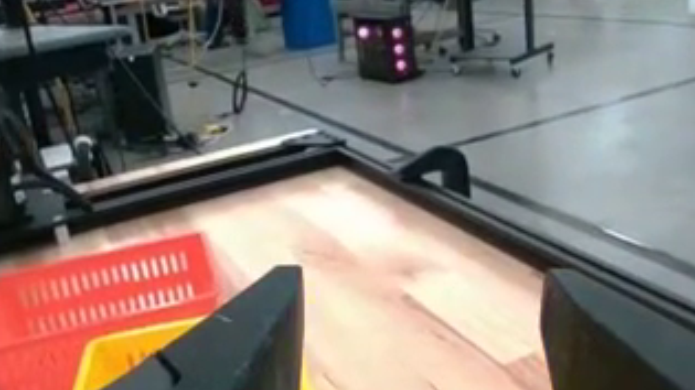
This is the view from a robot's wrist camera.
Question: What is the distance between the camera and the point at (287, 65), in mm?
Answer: Somewhere near 5080 mm.

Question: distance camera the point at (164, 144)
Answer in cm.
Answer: That's 351.7 cm.

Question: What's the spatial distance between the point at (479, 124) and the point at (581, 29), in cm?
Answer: Around 199.6 cm, point to point.

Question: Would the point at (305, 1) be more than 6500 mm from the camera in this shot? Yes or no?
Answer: no

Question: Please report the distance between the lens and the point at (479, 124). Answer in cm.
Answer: It's about 356.5 cm away.

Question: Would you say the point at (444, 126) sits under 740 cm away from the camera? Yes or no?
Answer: yes

